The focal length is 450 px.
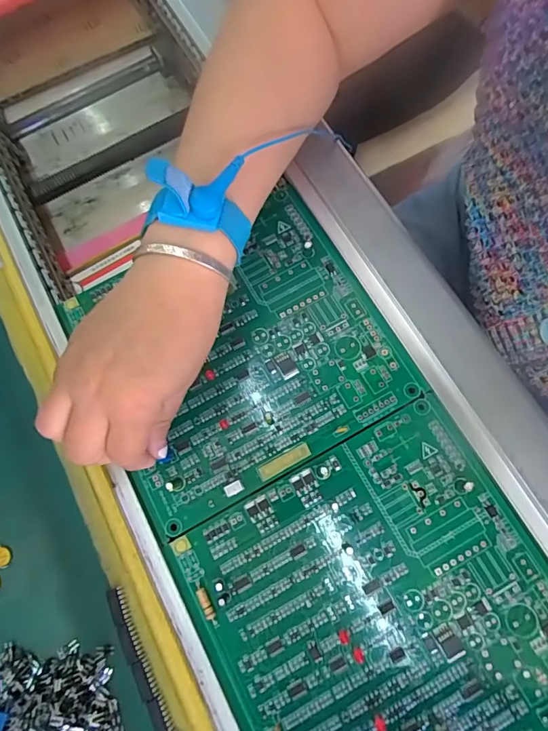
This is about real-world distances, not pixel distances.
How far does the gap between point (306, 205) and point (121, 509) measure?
0.239 m

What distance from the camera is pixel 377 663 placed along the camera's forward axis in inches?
9.75

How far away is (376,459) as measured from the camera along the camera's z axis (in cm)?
27.9

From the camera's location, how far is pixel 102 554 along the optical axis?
26.0 cm

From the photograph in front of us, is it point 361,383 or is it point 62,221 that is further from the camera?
point 62,221

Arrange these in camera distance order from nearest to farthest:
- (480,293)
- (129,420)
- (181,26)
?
(129,420) → (480,293) → (181,26)

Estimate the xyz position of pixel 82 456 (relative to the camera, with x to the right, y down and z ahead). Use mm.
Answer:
(-99, 47, 235)

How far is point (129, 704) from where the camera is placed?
0.777 feet

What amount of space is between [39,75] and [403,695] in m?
0.654

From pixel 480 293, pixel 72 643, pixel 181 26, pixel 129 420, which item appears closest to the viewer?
pixel 129 420

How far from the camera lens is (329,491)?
275 millimetres

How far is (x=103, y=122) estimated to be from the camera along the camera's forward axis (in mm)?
499

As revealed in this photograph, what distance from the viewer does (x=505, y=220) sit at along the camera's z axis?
0.960 feet

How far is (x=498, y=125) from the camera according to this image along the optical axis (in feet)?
0.861

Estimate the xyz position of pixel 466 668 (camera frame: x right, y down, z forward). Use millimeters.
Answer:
(104, 163, 245)

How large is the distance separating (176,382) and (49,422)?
0.223 ft

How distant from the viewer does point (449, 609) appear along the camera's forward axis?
9.98 inches

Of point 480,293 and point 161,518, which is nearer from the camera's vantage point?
point 161,518

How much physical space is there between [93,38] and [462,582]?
2.113 feet

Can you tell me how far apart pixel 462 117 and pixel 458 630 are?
600mm

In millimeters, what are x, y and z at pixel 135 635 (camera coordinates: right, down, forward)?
(-74, 145, 244)

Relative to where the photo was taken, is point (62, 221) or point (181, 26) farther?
point (62, 221)

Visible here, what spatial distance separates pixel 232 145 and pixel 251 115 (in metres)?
0.026
